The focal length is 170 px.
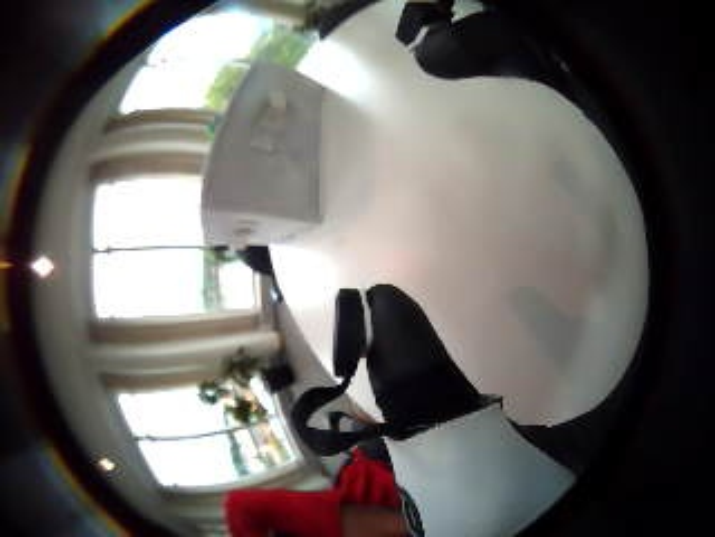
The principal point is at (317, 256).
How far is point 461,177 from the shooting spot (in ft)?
0.36

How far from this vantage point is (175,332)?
1721mm

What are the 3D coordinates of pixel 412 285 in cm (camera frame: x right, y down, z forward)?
(9.0, 2.7, 15.3)

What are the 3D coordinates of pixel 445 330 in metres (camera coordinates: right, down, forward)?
(0.110, 0.063, 0.121)

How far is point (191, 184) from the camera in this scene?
6.752 feet

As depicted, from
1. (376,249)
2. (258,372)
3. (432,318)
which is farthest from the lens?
(258,372)

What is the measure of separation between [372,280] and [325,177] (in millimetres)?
179

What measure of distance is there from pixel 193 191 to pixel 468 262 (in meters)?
2.94

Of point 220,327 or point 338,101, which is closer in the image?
point 338,101

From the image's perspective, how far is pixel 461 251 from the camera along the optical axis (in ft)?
0.38

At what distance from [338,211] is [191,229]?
2.64 metres

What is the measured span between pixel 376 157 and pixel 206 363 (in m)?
2.43

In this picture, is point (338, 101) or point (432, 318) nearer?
point (432, 318)

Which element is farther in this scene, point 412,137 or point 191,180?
point 191,180

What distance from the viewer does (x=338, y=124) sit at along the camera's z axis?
0.770 ft

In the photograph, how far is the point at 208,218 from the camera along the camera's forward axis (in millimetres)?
201

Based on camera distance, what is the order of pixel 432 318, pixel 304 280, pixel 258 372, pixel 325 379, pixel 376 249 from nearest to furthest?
1. pixel 432 318
2. pixel 376 249
3. pixel 304 280
4. pixel 325 379
5. pixel 258 372

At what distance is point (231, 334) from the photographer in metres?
2.16

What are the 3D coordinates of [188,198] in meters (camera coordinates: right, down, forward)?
(-1.869, -0.863, 2.051)

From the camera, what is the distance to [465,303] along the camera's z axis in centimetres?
11.0

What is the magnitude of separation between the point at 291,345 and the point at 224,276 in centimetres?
147.1

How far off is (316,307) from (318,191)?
196 mm

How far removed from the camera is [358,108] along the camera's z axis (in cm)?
19.7
